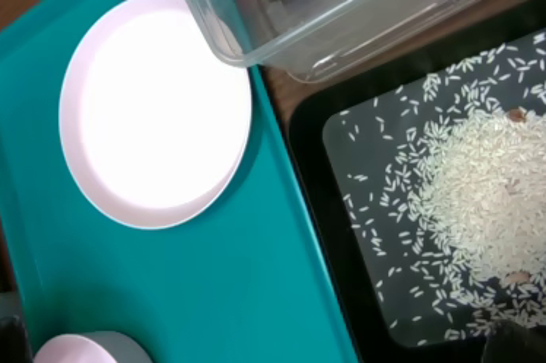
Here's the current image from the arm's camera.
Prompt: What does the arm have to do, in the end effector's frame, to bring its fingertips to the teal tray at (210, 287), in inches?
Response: Using the gripper's own axes, the move from the fingertips to the teal tray at (210, 287) is 1.4 in left, 6.7 in down and 9.1 in forward.

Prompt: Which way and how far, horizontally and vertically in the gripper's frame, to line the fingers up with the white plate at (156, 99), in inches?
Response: The alignment correction needed for the white plate at (156, 99) in the tool frame is 3.2 in left and 1.5 in down.

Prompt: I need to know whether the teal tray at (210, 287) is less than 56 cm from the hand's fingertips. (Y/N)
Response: Y

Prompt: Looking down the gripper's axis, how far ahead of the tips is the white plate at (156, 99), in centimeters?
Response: Close to 31.0 cm.

